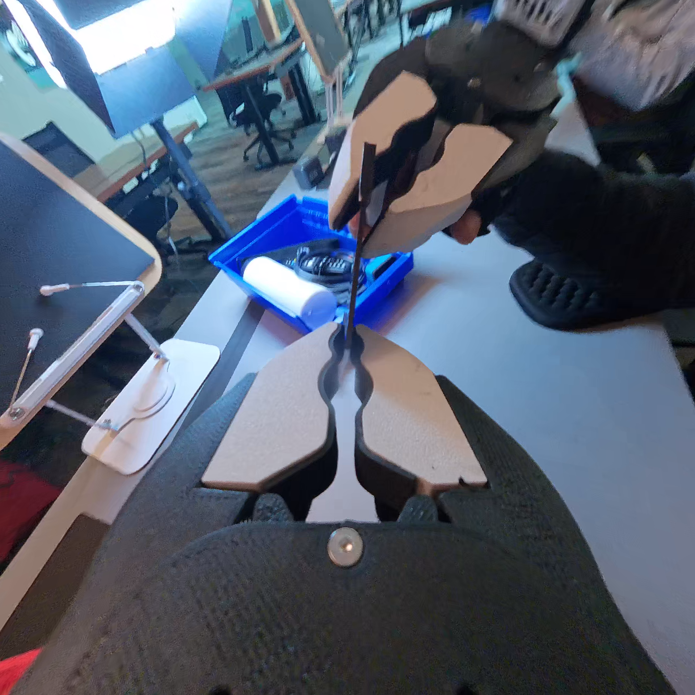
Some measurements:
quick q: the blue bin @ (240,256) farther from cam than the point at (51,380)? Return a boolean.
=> true
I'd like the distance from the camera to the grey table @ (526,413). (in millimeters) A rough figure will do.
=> Looking through the camera, the grey table @ (526,413) is about 318 mm away.
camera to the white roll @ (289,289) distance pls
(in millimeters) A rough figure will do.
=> The white roll @ (289,289) is at a depth of 448 mm.
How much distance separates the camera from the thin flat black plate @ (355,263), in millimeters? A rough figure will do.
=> The depth of the thin flat black plate @ (355,263) is 117 mm.
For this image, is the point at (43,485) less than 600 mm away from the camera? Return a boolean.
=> false
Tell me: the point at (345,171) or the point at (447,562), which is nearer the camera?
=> Of the point at (447,562) and the point at (345,171), the one nearer the lens is the point at (447,562).
